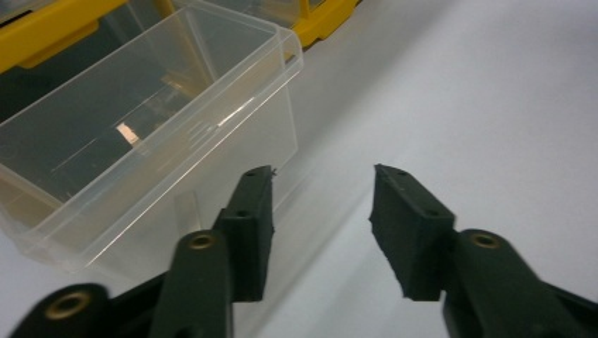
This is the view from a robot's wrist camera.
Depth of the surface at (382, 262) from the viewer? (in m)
0.169

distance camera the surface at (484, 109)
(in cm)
22.0

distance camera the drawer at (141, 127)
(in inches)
7.9

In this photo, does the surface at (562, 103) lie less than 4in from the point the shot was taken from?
No.

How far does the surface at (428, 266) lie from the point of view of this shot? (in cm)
7.4

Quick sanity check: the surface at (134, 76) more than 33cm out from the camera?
No.

